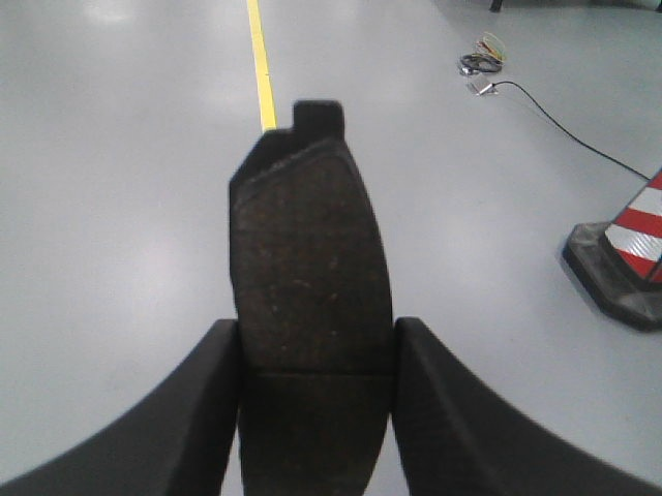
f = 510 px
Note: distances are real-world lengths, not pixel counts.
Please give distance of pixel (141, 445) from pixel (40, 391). 1.248m
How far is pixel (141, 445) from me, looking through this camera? 0.077m
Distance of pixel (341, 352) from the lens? 0.122m
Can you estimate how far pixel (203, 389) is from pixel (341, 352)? 0.039m
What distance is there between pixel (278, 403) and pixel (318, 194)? 0.051m
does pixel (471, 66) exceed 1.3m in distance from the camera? yes
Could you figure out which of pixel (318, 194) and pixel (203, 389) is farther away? pixel (318, 194)
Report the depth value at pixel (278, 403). 0.124m
